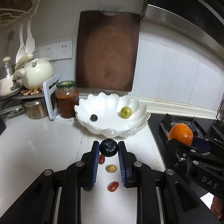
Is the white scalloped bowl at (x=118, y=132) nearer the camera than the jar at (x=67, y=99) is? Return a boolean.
True
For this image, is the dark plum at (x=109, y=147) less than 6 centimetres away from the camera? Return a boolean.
False
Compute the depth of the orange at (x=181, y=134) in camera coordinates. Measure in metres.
0.133 metres.
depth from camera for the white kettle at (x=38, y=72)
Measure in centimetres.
32.9 centimetres.
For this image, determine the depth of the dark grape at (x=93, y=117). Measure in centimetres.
40.2 centimetres.
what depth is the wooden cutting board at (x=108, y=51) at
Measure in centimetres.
40.7 centimetres.
